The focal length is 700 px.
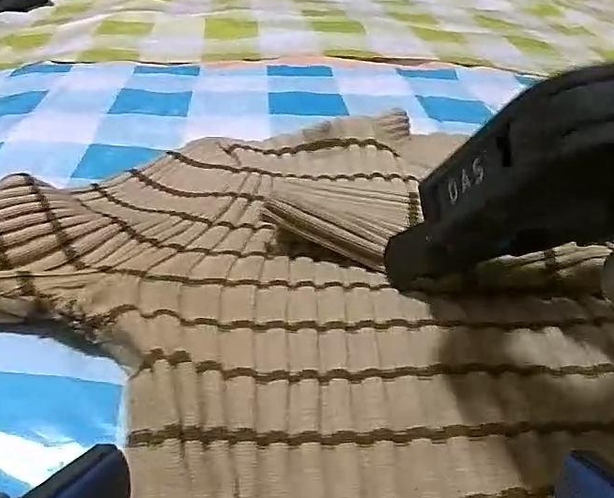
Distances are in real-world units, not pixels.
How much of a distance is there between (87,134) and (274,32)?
0.312 metres

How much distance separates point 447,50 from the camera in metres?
0.670

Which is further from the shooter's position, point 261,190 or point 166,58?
point 166,58

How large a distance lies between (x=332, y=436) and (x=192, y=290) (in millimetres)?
83

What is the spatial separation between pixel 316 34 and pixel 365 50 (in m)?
0.062

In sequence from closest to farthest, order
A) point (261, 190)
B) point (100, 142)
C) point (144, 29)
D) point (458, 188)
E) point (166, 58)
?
1. point (458, 188)
2. point (261, 190)
3. point (100, 142)
4. point (166, 58)
5. point (144, 29)

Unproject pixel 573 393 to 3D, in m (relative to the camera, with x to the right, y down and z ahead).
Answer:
(0.088, 0.047, 0.216)

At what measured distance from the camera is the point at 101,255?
26.7cm

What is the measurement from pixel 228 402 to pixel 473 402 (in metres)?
0.076

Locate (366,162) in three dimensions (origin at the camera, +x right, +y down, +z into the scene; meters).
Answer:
(0.032, -0.046, 0.371)

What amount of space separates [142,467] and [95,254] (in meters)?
0.107

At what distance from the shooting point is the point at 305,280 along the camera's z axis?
0.878 feet

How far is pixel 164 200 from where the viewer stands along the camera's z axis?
1.087 feet

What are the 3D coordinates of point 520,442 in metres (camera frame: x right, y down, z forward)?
(0.064, 0.058, 0.198)

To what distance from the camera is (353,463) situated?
192 millimetres

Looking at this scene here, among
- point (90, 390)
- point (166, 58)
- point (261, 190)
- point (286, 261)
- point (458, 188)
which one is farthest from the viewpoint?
point (166, 58)

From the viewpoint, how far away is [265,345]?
0.761 ft

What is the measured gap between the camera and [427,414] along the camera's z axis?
0.208 m

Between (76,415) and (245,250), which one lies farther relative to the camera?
(245,250)

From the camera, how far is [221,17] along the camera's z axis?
0.739m

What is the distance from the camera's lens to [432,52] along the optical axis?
656 mm

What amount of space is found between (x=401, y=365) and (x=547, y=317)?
65 mm

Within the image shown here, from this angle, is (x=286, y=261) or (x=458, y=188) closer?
(x=458, y=188)
